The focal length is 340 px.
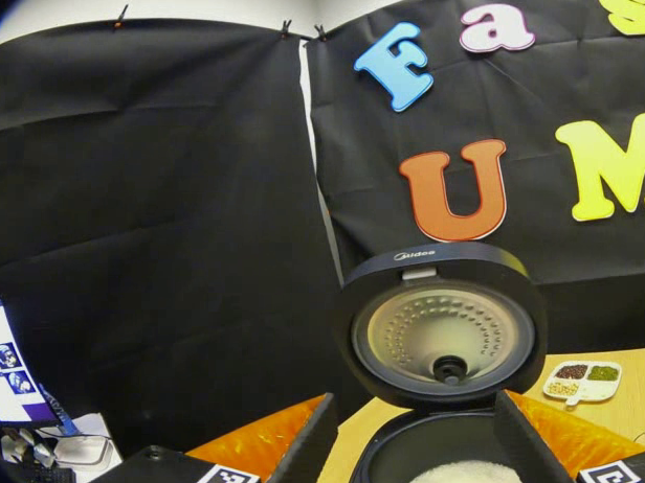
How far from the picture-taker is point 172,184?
2.687 ft

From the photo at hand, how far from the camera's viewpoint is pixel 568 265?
2.043ft

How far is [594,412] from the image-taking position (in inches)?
12.82

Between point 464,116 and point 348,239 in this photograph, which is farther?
point 348,239

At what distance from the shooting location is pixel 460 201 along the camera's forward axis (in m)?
0.817

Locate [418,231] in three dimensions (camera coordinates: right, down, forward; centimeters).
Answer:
(26.7, -3.3, 90.7)

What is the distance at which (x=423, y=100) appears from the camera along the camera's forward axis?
2.845 feet

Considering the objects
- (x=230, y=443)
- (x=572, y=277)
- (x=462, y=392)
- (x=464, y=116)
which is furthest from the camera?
(x=464, y=116)

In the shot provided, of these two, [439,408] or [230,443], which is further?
[439,408]

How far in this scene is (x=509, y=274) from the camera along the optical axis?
0.228 m

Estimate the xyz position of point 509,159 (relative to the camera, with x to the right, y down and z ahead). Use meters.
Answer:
(0.452, -0.243, 0.716)

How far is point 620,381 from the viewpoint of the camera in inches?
14.16

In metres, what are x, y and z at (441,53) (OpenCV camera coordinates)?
(0.306, -0.652, 0.814)

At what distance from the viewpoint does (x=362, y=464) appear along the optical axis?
276 millimetres

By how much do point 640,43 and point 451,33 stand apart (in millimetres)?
566

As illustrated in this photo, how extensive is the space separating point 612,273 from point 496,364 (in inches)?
21.18

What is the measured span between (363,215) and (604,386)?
826mm

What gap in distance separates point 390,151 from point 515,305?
0.799 metres

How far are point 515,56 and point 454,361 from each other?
89.0cm

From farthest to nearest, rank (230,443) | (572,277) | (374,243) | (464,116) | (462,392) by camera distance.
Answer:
(374,243) → (464,116) → (572,277) → (462,392) → (230,443)

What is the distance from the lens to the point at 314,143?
43.77 inches

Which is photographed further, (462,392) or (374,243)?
(374,243)

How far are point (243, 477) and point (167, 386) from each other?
0.857 m
